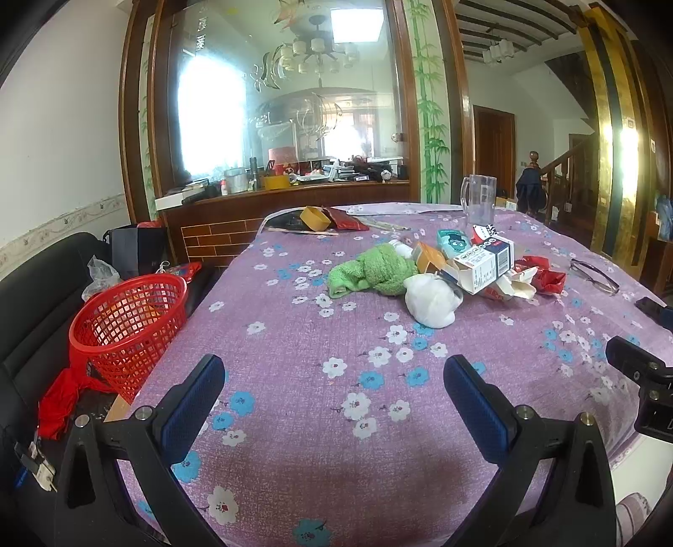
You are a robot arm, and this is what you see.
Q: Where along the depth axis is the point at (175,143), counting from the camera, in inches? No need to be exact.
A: about 43 inches
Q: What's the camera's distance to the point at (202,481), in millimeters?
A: about 119 millimeters
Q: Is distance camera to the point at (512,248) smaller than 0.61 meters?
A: yes
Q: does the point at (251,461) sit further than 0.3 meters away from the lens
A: no
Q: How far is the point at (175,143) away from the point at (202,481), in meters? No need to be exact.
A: about 1.55 meters
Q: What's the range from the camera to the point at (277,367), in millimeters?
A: about 235 millimeters
